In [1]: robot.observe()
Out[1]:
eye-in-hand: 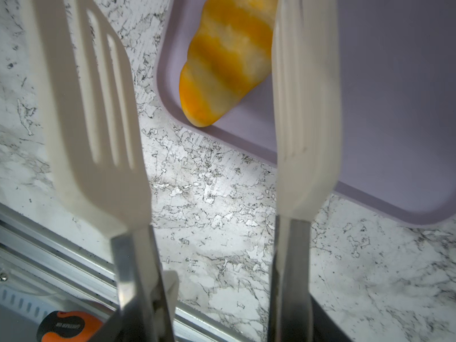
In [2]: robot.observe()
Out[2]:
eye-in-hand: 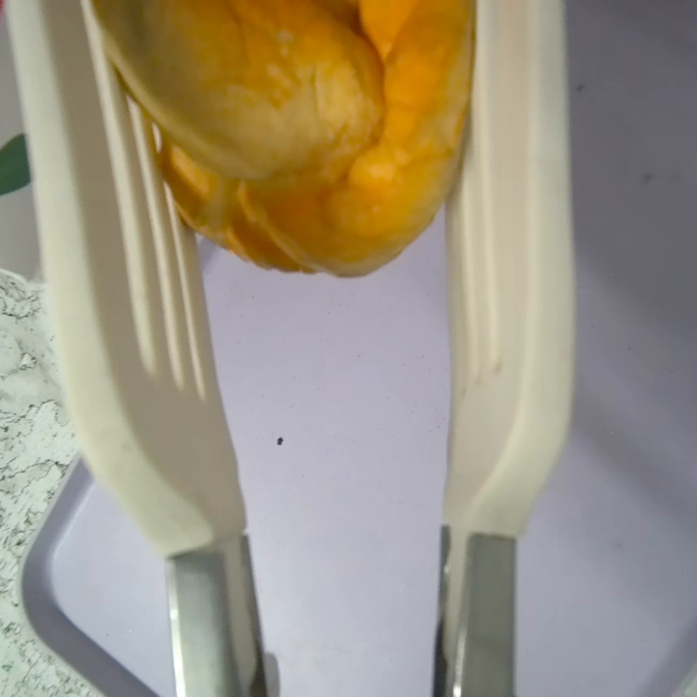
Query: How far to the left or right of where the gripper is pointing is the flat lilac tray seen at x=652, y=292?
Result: 12.1 centimeters right.
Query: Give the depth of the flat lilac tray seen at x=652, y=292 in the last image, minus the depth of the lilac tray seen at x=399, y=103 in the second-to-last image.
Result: 4.6 centimeters.
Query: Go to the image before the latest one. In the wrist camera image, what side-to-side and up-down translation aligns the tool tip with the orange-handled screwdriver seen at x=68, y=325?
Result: 17.2 centimeters left; 15.5 centimeters down.
